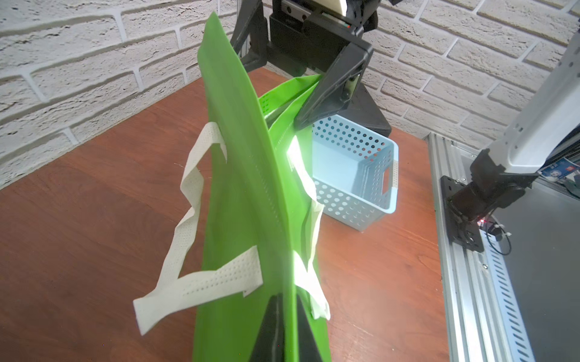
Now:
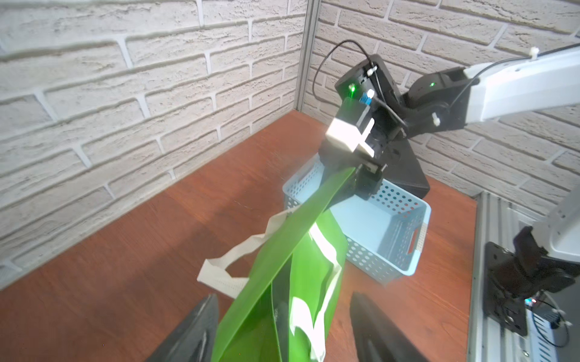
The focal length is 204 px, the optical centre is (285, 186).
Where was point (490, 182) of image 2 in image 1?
[436, 122]
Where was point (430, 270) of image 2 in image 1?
[400, 209]
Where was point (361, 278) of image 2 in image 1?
[339, 230]
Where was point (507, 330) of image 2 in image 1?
[468, 250]
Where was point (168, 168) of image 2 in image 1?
[60, 126]
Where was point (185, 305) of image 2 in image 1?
[116, 307]
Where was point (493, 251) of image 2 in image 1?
[448, 183]
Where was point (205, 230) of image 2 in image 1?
[134, 203]
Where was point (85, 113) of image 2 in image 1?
out of view
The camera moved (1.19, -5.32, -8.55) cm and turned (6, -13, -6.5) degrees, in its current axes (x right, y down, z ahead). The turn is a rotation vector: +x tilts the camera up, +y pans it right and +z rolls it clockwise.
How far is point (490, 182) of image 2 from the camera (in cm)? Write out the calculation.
Match in image 1: (436, 122)
Lens distortion: small
With the camera's turn undone = (436, 122) rotated by (-6, 13, 6.5) degrees = (525, 156)
Disparity in x = 525 - 490 = 35 px
Pixels from centre = 525 - 285 = 240 px
Depth = (focal length * move right - pixels from centre * move ahead) / disparity = (204 * 1.19 - 240 * (-8.55)) / 35 = (242.76 - (-2052)) / 35 = 2294.76 / 35 = 65.6 cm
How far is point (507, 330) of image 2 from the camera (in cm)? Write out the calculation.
Match in image 1: (468, 250)
Lens distortion: small, but non-square pixels can throw off triangulation
Depth ~ 40.1 cm
